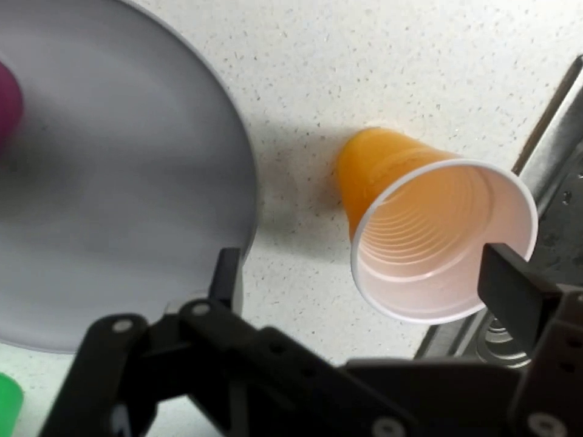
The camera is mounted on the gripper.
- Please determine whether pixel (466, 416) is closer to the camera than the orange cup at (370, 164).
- yep
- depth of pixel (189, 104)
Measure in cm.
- 28.2cm
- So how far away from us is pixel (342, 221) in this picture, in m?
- 0.341m
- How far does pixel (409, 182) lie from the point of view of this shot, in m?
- 0.301m
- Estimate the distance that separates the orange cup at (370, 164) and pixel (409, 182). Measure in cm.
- 6.9cm
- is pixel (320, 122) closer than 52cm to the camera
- yep
